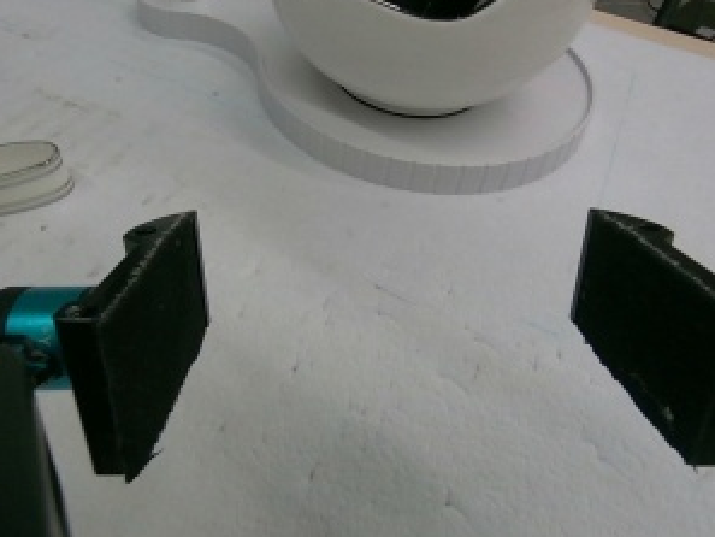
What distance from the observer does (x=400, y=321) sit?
0.577 feet

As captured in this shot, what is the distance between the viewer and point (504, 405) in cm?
15.9

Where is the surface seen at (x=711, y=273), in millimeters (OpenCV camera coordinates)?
(55, 1, 82)

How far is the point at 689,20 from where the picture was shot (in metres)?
1.72

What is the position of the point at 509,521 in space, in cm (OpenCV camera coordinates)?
(4.0, 6.7, 13.8)

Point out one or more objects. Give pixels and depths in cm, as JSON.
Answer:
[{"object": "bowl", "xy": [441, 37], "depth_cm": 17.6}]

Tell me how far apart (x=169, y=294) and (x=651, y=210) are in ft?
0.69

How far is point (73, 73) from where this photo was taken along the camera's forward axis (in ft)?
0.84

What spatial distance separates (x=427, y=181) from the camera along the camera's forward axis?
0.710ft

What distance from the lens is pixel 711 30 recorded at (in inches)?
66.50

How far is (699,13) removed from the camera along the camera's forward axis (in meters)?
1.72

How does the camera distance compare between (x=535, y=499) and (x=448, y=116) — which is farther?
(x=448, y=116)

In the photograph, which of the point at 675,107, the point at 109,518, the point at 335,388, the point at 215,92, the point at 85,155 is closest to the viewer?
the point at 109,518

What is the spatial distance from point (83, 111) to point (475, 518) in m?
0.23

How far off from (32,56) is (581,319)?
0.944 feet

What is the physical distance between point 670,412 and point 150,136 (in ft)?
0.71

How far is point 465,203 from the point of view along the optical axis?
0.713 ft

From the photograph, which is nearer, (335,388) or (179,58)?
(335,388)
